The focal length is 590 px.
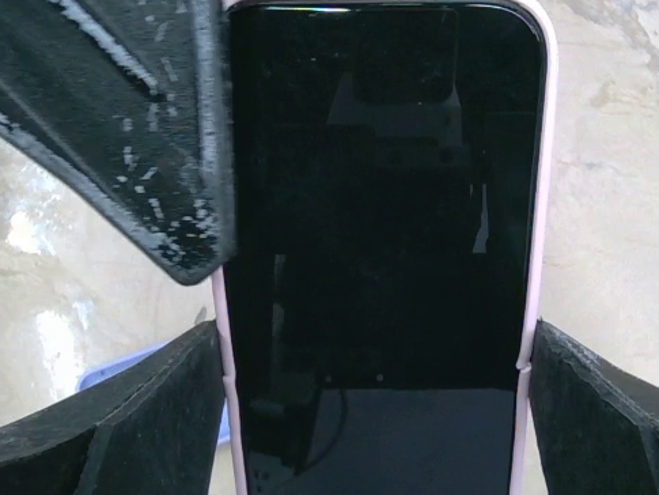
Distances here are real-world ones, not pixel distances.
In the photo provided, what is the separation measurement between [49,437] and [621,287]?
436 millimetres

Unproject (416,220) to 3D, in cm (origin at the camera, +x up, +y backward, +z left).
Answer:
(0.6, -12.7, -1.9)

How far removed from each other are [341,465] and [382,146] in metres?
0.079

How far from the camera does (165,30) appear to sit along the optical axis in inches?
3.99

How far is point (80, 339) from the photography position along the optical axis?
0.408 meters

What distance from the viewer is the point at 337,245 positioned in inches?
5.11

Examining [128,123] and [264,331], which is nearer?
[128,123]

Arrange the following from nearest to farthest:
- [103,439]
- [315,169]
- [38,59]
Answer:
[103,439] → [38,59] → [315,169]

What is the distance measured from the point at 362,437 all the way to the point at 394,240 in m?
0.050

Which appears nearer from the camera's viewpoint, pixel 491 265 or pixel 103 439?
pixel 103 439

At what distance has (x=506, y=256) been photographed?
0.127 m

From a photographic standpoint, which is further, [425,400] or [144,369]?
[425,400]

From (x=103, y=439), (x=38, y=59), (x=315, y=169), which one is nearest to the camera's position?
(x=103, y=439)

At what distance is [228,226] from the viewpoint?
0.376 ft

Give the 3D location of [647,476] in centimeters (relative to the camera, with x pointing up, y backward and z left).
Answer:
(-3.1, -7.6, -4.3)

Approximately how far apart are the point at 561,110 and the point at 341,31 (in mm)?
415

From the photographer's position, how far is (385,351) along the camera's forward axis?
0.446 feet

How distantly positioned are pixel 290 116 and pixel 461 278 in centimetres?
5.1

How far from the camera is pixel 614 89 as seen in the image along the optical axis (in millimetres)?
489

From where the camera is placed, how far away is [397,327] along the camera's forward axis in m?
0.134

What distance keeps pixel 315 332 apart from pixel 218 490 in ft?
0.940

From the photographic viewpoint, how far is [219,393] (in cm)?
13.3

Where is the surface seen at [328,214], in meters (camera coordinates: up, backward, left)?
(0.007, -0.128, 0.000)
